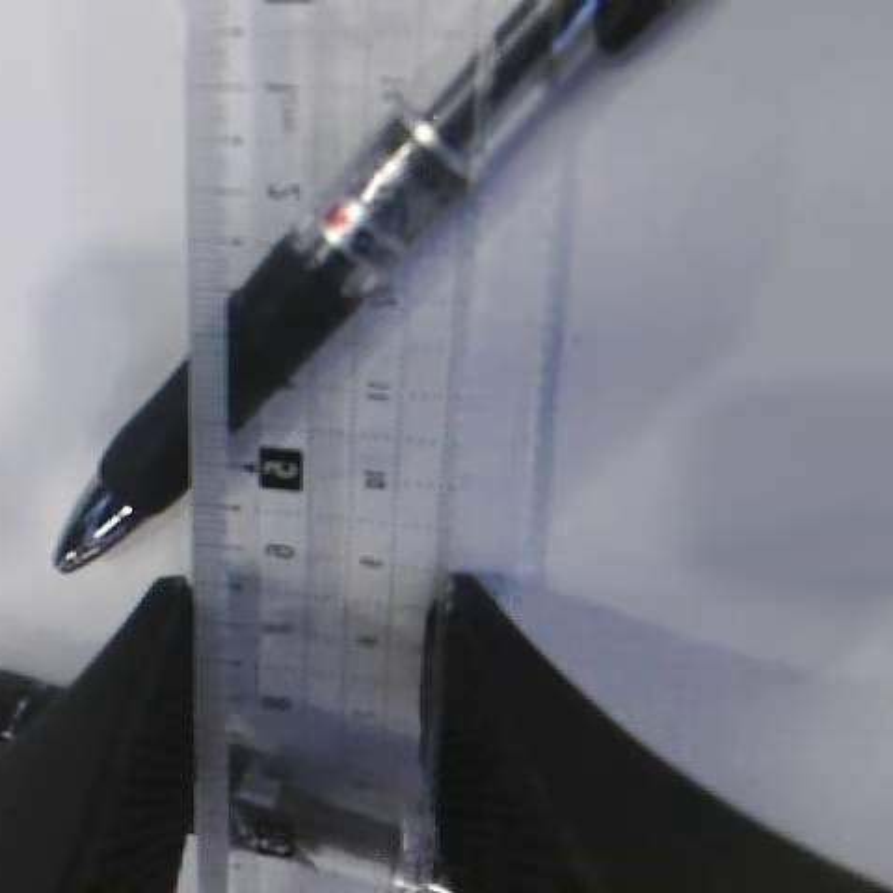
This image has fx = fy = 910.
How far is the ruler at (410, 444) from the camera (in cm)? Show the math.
True span ≈ 4.2 cm
Opposite edges: (191, 447), (532, 443)
Span in pixels = √((532 - 191)² + (447 - 443)²) = 341 px
Distance = focal length × true span / span in pixels = 910 × 4.2 / 341 = 11.2 cm
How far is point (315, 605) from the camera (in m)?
0.115
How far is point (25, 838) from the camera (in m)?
0.064
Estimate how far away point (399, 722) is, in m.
0.119
